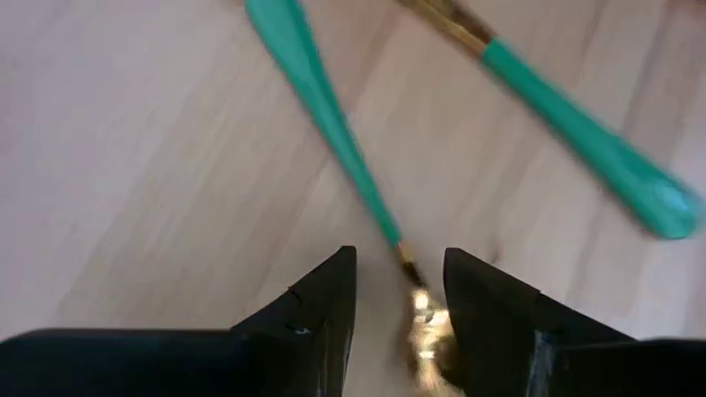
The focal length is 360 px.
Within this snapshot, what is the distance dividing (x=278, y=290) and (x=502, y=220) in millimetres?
76

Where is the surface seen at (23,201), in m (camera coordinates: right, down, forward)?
(-0.091, 0.000, 0.097)

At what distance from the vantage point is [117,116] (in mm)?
104

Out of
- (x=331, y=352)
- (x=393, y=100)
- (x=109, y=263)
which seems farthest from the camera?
(x=393, y=100)

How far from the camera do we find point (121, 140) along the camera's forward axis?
10.3 cm

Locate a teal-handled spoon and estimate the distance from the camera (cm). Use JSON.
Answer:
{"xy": [330, 121], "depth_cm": 11.0}

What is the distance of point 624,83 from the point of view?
13.8 cm

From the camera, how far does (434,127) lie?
0.396 feet

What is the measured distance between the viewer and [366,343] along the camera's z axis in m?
0.11

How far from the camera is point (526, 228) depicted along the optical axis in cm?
12.1

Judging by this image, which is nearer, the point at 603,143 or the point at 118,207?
the point at 118,207

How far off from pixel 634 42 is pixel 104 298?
20.7cm

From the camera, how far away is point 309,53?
0.11 meters

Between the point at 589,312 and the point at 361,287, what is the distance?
0.261 ft

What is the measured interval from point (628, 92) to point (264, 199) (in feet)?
0.47

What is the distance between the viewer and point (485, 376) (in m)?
0.08

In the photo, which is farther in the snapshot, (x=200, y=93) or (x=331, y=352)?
(x=200, y=93)

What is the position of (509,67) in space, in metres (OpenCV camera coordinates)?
(0.053, -0.047, 0.123)
